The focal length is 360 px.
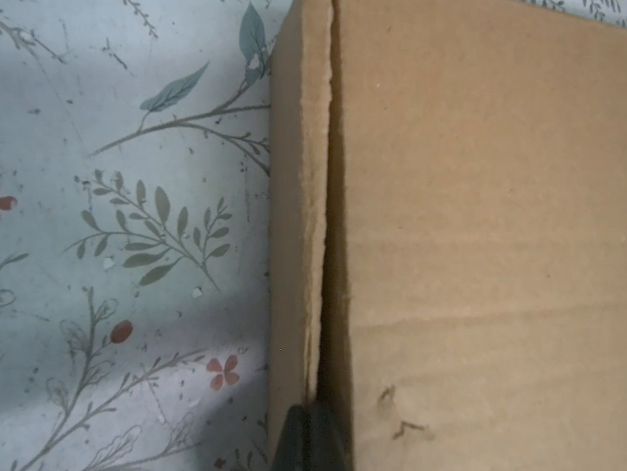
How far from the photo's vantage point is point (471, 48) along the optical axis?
0.359 feet

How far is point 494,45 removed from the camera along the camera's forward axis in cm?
11.2

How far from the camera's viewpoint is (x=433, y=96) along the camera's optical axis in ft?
0.34

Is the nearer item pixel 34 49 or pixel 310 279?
pixel 310 279

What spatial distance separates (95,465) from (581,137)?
194mm

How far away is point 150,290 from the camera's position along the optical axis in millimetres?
130

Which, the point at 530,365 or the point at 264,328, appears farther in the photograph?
the point at 264,328

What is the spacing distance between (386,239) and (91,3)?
123mm

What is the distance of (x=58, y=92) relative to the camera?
118mm

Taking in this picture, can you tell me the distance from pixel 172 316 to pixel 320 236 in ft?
0.23

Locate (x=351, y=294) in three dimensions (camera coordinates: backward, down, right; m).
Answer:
(-0.092, 0.014, 0.009)

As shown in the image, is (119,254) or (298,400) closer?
(298,400)

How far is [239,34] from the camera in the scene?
13.7cm

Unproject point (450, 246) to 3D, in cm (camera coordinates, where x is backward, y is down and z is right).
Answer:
(-10.4, 0.3, 3.8)

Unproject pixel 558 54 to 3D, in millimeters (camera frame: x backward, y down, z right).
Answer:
(-122, -57, 82)

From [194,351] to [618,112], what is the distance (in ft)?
0.56

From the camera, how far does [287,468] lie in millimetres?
74

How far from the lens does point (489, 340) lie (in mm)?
106

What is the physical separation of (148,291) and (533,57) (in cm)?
15.0

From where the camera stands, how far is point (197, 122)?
0.13m

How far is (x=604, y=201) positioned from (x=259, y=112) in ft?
0.41
